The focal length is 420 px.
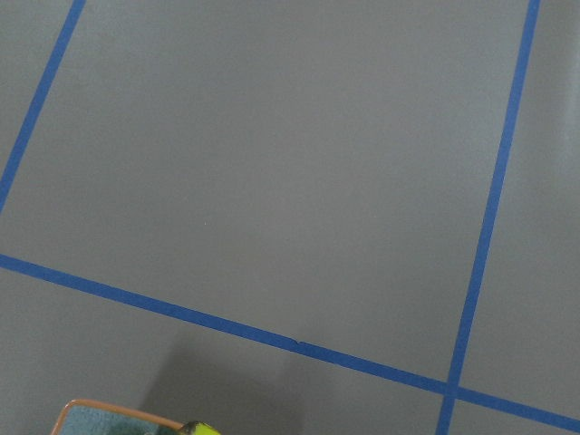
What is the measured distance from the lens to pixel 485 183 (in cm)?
37.5

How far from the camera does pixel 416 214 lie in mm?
367

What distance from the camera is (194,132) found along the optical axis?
1.197 feet

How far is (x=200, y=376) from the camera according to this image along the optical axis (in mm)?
339

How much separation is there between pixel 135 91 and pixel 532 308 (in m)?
0.39

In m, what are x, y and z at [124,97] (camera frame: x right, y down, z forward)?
(-0.144, -0.106, 0.365)

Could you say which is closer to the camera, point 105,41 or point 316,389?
point 316,389

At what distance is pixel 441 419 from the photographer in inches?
13.62

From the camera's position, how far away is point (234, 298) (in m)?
0.35

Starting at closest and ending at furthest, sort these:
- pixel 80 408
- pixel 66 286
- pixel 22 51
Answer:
1. pixel 80 408
2. pixel 66 286
3. pixel 22 51

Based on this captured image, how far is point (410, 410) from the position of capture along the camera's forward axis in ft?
1.13

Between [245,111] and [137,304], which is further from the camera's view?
[245,111]

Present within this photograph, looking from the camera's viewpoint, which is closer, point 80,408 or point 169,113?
point 80,408

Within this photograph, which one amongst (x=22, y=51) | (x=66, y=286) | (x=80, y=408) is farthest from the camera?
(x=22, y=51)

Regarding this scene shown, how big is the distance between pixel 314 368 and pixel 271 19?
30.9 centimetres

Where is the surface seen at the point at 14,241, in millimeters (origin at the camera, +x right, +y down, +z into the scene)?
(-227, 18, 344)

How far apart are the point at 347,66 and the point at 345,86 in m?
0.02

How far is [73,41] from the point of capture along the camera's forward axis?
36.9 cm

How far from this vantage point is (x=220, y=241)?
0.35m

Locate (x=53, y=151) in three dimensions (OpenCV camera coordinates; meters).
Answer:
(-0.201, -0.057, 0.355)

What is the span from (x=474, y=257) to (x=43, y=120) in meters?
0.39

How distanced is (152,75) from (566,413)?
0.46m

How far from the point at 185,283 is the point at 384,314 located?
16.9cm
